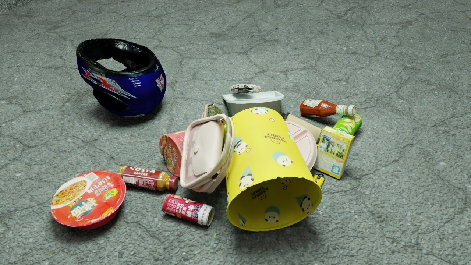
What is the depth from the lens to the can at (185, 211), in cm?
90.1
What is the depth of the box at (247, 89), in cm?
129.1
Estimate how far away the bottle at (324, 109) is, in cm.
117.2
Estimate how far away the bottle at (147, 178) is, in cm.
98.8
